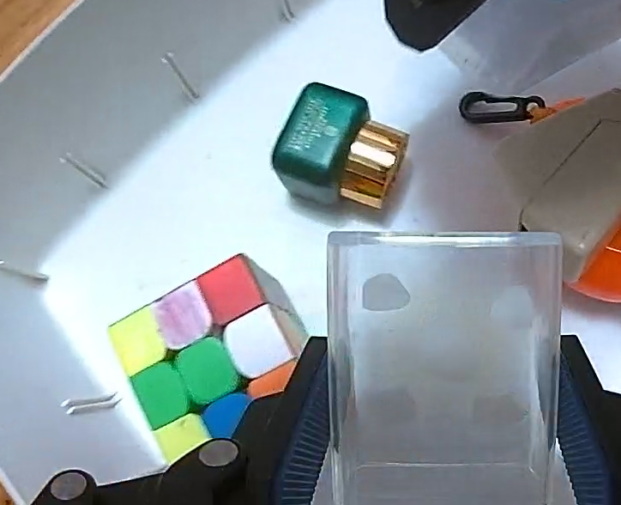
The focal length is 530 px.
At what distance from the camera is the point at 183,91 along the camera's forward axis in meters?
0.222

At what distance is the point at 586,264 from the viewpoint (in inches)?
5.73

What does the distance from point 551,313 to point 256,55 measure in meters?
0.181

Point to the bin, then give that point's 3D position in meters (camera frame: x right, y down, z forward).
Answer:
(8, 121), at (-0.113, -0.043, 0.166)

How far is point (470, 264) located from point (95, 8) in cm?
14.9

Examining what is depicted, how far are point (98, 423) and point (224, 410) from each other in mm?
73

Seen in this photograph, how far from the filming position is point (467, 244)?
111 mm

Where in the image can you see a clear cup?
[442,372]

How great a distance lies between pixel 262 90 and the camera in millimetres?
228

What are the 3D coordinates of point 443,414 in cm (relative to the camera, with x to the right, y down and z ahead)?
(2.7, 3.5, 10.6)

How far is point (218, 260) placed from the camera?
0.709ft

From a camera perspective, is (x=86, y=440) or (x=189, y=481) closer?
(x=189, y=481)

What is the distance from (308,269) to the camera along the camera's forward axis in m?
0.209

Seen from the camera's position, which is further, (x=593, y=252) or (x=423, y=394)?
(x=593, y=252)

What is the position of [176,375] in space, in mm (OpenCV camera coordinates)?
(-42, 37, 154)

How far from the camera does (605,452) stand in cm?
7.1

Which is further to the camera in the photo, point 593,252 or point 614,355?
point 614,355

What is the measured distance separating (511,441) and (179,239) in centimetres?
16.1

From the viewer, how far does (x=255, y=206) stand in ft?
0.715
